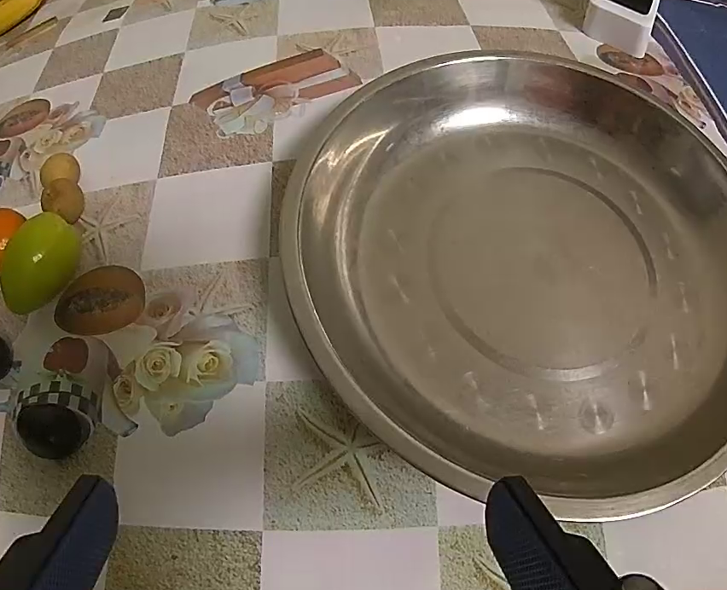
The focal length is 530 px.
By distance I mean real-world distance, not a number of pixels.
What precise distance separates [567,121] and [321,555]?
25.3 cm

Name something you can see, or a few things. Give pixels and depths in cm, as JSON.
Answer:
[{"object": "big steel dish", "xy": [536, 276], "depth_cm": 23.2}]

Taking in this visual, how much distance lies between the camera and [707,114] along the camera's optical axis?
286 millimetres

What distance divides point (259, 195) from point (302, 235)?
2.53 inches

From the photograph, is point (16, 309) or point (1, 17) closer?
point (16, 309)

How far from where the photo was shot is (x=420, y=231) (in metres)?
0.245

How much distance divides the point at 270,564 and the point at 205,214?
17.3 cm

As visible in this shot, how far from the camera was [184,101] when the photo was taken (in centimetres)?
30.5

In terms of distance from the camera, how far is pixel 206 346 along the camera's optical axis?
22.3 cm

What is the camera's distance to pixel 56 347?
22.6 cm

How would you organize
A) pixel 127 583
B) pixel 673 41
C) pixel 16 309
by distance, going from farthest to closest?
pixel 673 41 → pixel 16 309 → pixel 127 583

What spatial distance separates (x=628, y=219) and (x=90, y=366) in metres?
0.277

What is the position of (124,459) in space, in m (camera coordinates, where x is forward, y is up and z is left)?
(0.199, -0.070, 0.102)

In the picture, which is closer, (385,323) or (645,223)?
(385,323)

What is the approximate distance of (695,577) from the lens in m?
0.161

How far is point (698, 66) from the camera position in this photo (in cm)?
31.3

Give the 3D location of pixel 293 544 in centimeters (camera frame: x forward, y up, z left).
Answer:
(18.0, -9.4, 2.5)

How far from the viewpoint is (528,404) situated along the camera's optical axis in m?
0.205
